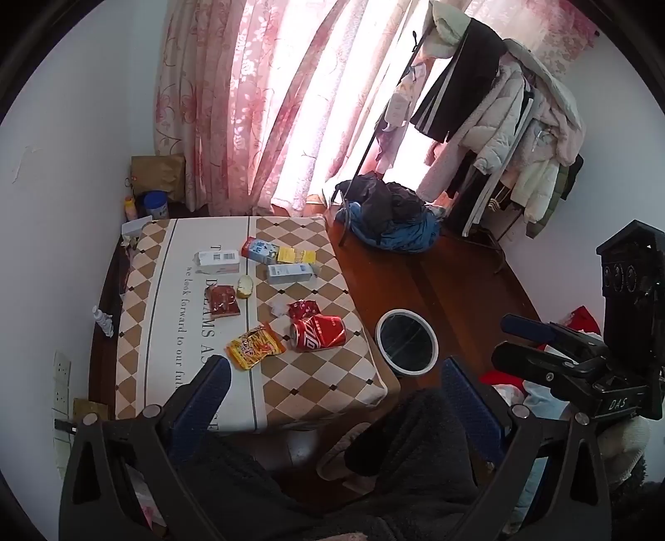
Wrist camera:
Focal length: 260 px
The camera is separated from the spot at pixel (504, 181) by one hundred twenty-five centimetres.
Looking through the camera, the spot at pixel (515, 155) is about one hundred eight centimetres away.
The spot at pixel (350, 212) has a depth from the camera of one hundred thirty-six centimetres.
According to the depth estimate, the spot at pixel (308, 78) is eighty-one centimetres from the camera.
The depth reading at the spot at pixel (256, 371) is forty-eight centimetres.
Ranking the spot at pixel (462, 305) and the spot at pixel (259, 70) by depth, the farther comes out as the spot at pixel (462, 305).
